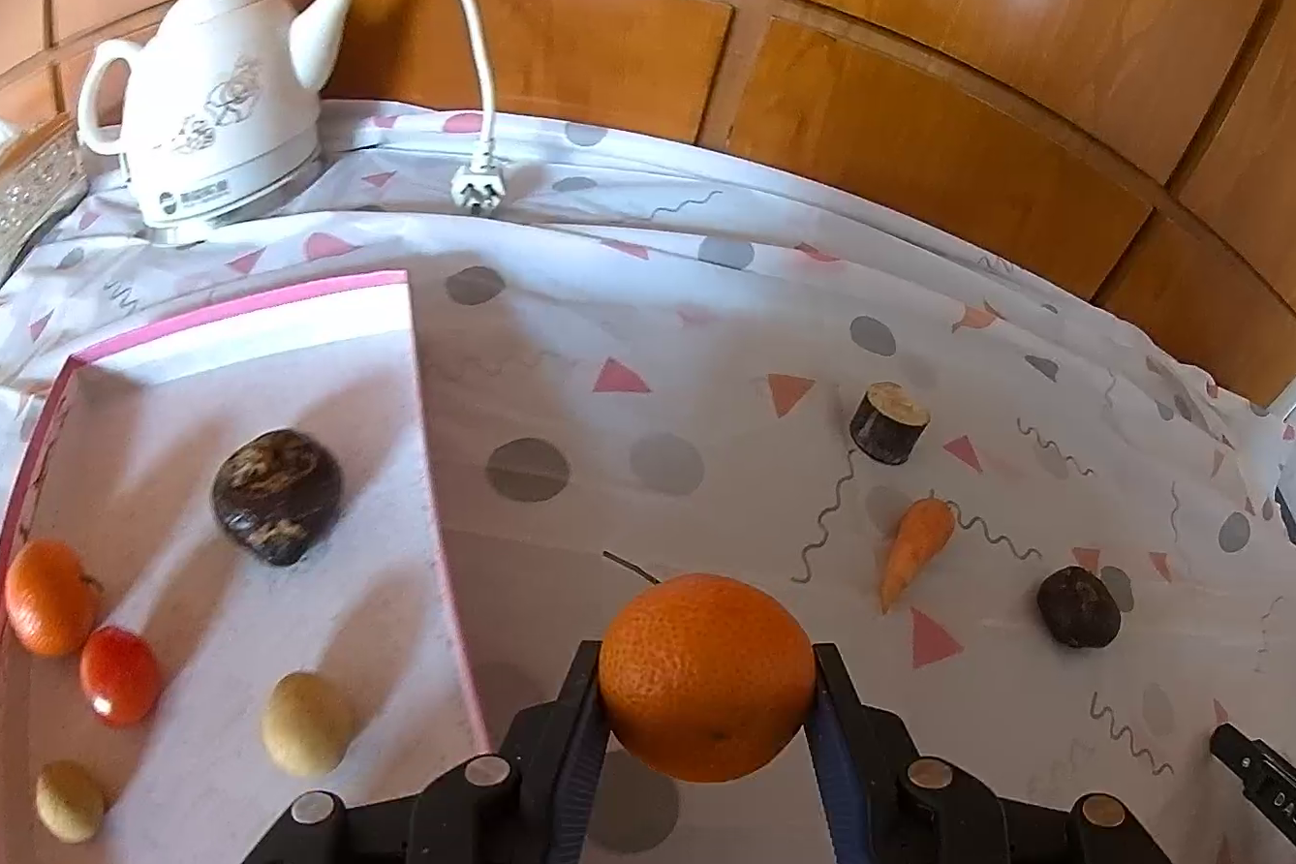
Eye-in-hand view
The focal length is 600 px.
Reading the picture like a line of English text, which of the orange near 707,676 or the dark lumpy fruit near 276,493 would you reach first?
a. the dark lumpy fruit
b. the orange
a. the dark lumpy fruit
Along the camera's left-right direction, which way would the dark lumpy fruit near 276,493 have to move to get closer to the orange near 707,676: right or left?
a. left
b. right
b. right
